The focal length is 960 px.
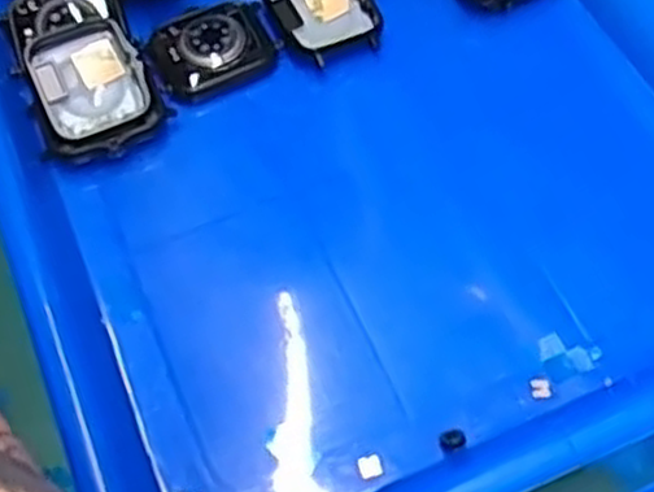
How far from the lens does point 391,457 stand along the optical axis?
28.8 centimetres

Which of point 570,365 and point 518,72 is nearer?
point 570,365

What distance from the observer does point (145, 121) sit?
1.088 ft

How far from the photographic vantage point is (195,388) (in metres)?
0.300

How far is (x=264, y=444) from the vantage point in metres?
0.290

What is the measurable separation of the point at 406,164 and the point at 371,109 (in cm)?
2.5

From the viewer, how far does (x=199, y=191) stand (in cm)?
33.6

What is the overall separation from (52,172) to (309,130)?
0.093 metres

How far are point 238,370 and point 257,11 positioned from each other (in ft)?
0.472

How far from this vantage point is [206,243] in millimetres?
325

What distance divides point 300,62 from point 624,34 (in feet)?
0.403

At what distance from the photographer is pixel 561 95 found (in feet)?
1.195

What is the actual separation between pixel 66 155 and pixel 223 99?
0.202 feet

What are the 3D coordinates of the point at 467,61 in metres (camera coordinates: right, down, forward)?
(0.053, -0.070, 0.361)

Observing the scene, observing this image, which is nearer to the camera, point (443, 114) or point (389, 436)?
point (389, 436)

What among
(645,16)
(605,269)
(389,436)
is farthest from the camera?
(645,16)

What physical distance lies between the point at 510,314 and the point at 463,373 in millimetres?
27

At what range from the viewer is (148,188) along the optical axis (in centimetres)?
33.9

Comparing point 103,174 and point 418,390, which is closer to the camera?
point 418,390

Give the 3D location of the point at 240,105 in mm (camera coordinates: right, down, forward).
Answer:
(-32, -52, 351)

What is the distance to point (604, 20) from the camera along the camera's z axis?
0.365 metres

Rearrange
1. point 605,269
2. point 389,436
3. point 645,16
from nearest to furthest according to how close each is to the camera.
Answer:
1. point 389,436
2. point 605,269
3. point 645,16

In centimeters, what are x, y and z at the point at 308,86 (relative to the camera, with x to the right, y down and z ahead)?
(-0.7, -5.9, 35.2)
